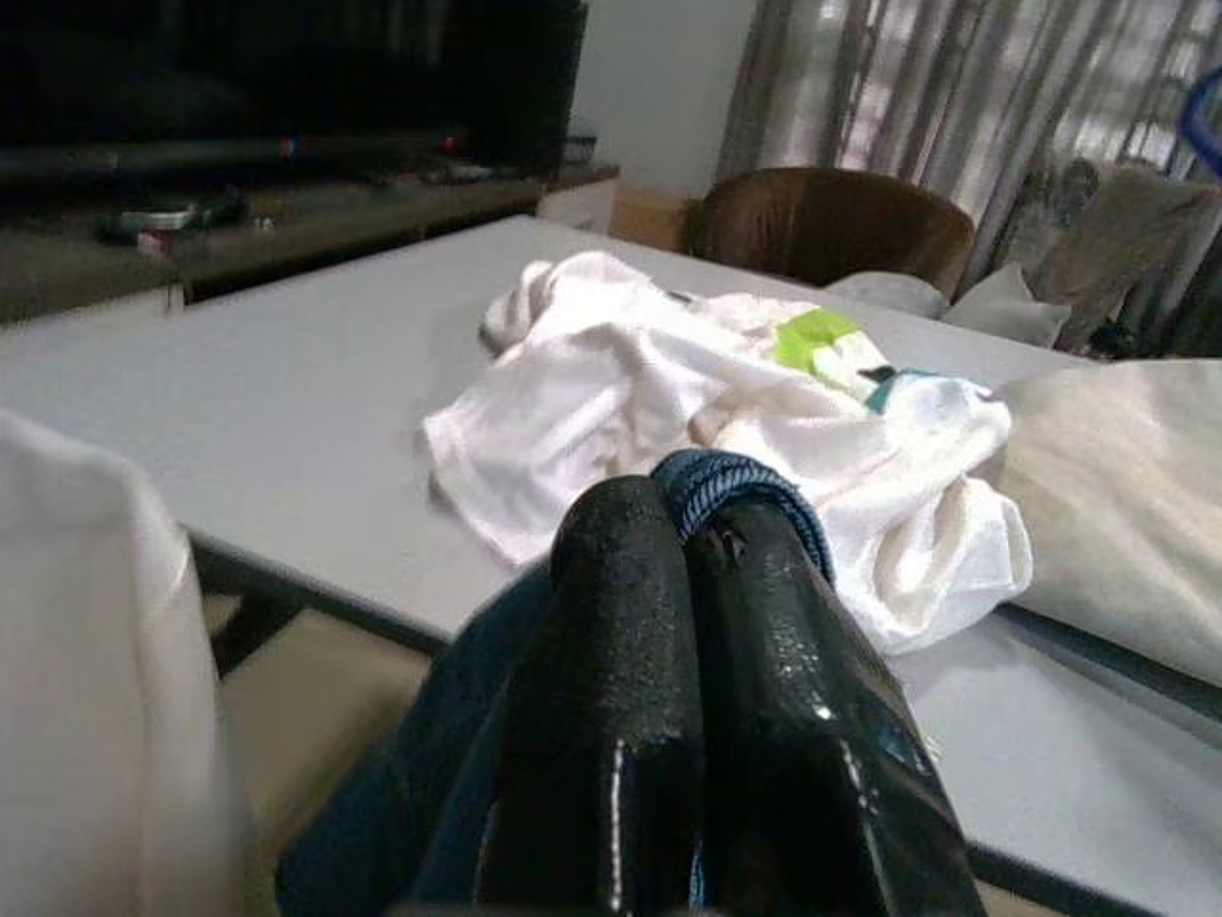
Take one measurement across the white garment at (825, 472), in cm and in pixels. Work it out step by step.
Real span ≈ 27.3 cm
Edges: (474, 388), (1020, 519)
Apparent span = √((1020 − 474)² + (519 − 388)²) = 561 px
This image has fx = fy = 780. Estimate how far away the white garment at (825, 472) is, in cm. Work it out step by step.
Depth = focal length × real span ÷ apparent span = 780 × 27.3 ÷ 561 = 38.0 cm
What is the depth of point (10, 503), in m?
0.209
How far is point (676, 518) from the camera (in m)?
0.083
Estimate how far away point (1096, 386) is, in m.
0.423
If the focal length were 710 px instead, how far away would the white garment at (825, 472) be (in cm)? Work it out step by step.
Depth = focal length × real span ÷ apparent span = 710 × 27.3 ÷ 561 = 34.6 cm
